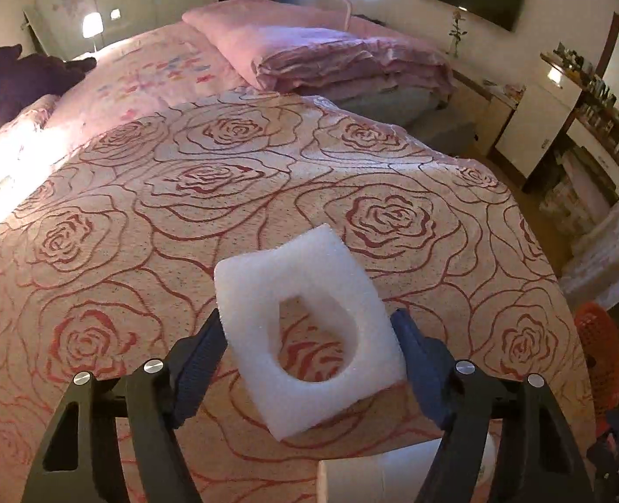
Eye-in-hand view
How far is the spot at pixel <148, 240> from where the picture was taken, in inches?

6.4

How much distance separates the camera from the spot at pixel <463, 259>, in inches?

7.3

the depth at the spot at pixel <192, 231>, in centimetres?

17.1

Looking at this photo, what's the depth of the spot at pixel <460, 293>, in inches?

6.6

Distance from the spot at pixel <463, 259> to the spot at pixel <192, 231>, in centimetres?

20.0

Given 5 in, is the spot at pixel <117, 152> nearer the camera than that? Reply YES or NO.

NO

